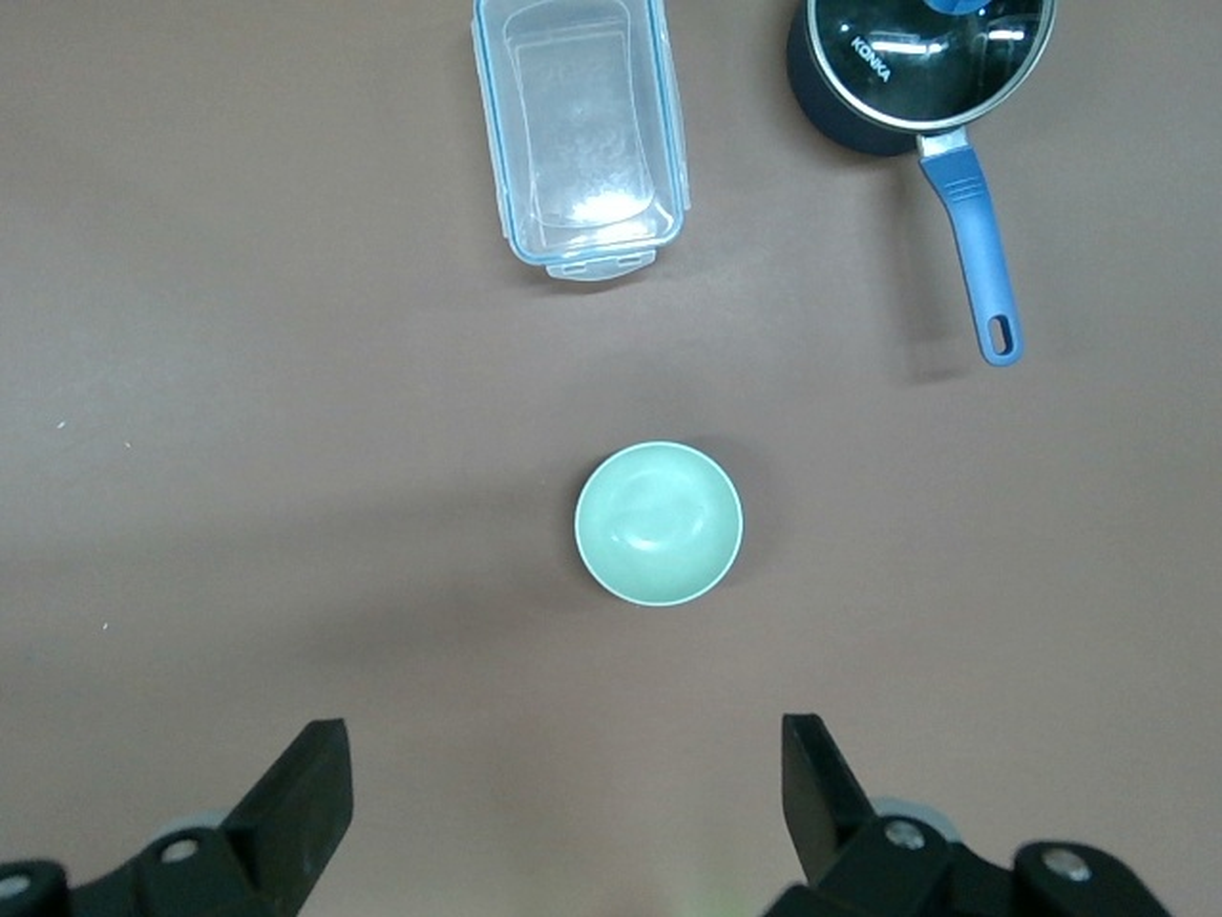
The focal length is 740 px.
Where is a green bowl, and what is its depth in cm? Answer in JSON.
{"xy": [659, 511], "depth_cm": 63.5}
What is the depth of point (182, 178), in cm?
60.7
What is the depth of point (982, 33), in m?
0.52
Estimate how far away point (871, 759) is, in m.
0.67
